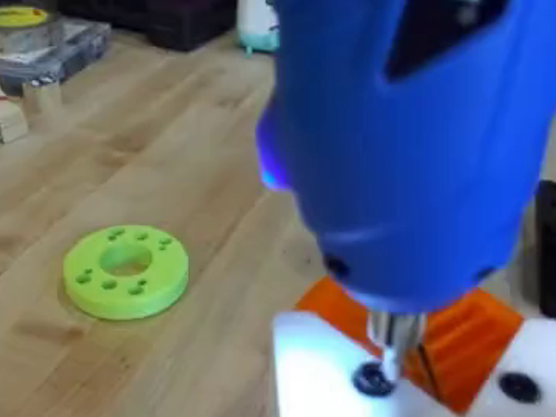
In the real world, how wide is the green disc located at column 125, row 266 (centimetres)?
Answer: ~9 centimetres
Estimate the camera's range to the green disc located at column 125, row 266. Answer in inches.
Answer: ~17 inches
